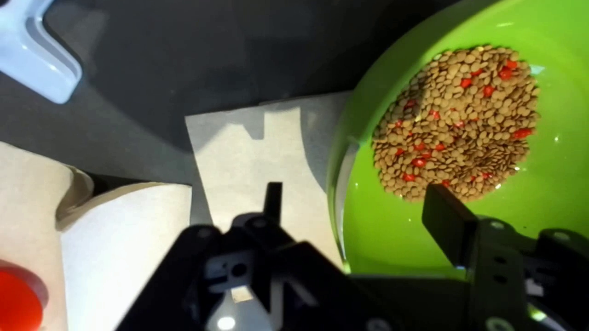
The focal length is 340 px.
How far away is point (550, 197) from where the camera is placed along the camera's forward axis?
0.813 feet

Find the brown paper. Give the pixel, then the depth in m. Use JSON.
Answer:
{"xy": [244, 169], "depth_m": 0.234}

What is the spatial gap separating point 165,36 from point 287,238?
0.468 feet

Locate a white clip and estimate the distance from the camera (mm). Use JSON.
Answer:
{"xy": [37, 59], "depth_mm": 175}

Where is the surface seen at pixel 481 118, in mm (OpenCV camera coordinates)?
(130, -33, 237)

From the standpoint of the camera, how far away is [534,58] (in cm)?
21.9

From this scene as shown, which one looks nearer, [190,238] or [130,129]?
[190,238]

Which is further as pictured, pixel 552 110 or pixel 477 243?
pixel 552 110

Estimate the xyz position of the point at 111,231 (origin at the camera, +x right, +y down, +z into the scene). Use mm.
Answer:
(-123, 43, 226)

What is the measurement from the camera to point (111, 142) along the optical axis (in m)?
0.212

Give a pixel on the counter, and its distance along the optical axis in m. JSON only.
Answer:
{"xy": [299, 28], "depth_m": 0.197}

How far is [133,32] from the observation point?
0.608 feet

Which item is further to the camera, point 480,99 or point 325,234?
point 325,234

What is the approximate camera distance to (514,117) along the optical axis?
23.9cm

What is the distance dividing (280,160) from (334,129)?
4.2cm

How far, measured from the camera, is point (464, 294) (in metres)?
0.090

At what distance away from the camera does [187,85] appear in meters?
0.202

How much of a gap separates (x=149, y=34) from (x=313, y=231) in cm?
17.6

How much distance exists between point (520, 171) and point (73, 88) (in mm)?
309

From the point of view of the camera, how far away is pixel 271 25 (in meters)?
0.194

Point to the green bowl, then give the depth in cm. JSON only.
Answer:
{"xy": [559, 151], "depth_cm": 24.4}
